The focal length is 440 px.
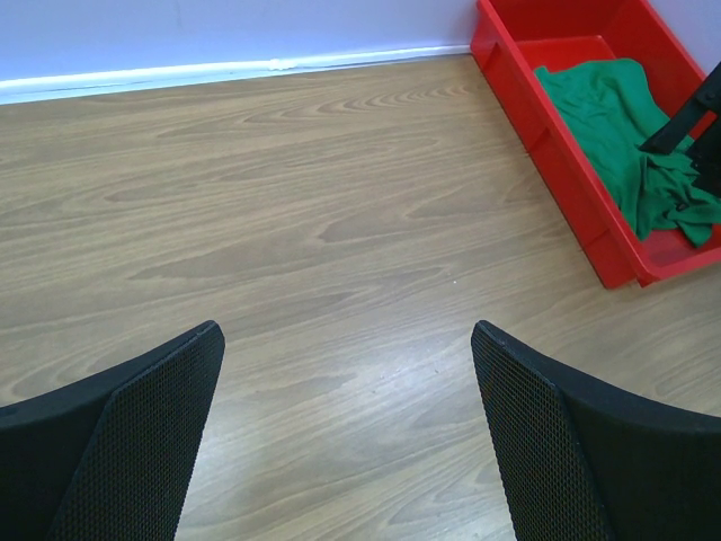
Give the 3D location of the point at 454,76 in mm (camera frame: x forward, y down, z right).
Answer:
(623, -284, 129)

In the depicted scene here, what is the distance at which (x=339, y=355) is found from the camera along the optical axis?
429 mm

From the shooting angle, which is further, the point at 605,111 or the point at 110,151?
the point at 605,111

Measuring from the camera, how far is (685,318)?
0.533 m

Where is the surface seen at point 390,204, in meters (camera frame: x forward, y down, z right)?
(0.512, -0.083, 0.031)

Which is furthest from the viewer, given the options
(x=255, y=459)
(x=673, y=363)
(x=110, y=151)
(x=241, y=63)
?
(x=241, y=63)

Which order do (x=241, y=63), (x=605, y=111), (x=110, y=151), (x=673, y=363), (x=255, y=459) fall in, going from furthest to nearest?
(x=605, y=111), (x=241, y=63), (x=673, y=363), (x=110, y=151), (x=255, y=459)

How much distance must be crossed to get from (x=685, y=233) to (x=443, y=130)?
35.1cm

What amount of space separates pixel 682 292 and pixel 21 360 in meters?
0.716

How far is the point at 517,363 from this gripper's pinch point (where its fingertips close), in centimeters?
6.1

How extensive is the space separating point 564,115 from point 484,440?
449 mm

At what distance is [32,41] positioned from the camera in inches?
17.75

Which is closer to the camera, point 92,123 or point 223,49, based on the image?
point 92,123

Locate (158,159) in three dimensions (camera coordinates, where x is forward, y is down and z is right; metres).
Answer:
(0.476, -0.126, -0.223)

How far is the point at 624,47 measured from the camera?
0.694 m

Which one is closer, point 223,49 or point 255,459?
point 255,459

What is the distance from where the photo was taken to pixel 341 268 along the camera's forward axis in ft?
1.533

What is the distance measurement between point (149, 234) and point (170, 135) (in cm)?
12.7

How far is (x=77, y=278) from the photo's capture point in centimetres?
40.8

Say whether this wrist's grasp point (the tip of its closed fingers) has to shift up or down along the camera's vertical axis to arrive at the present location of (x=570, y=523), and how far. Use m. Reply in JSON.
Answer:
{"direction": "down", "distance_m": 0.026}

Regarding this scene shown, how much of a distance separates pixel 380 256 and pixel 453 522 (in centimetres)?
26.5

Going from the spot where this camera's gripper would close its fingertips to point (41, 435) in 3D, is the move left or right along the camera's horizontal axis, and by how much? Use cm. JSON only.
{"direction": "left", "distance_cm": 4.3}

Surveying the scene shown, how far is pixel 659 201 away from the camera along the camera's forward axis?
1.901 feet

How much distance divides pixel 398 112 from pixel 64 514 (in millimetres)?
569

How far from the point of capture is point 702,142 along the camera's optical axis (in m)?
0.427

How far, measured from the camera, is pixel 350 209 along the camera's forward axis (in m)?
0.499

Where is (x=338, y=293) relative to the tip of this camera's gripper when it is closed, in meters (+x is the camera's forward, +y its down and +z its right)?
(0.306, -0.001, -0.019)
